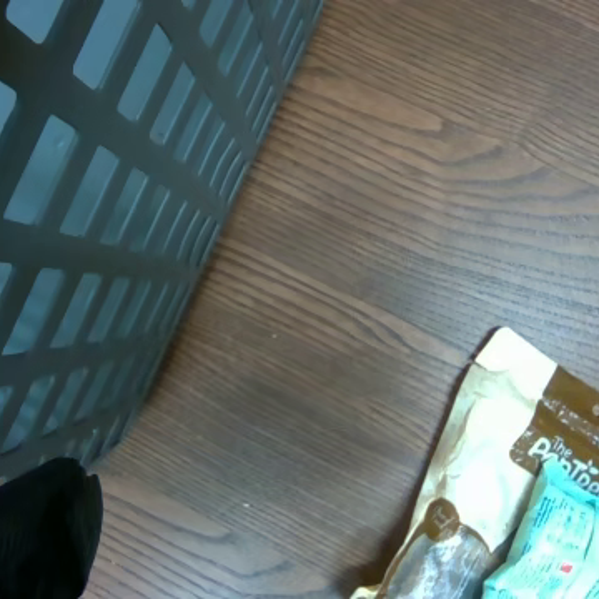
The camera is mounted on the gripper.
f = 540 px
fingertips to the brown-and-cream snack bag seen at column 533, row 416 along approach axis (cm): 18
the brown-and-cream snack bag side-to-side offset relative to the gripper (cm; positive means left): -10
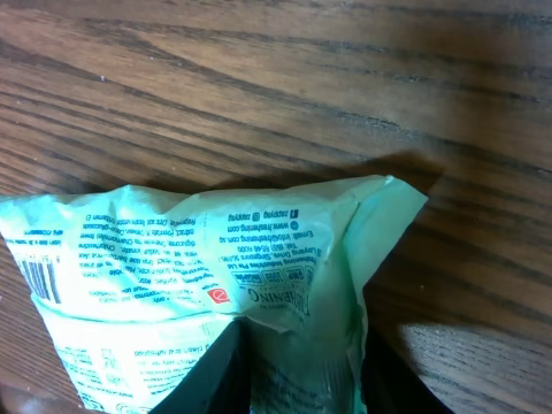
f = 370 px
the crinkled green-and-white packet seen at column 150, row 263 side-to-side offset relative to the gripper (cm; use signs: + is left): 4
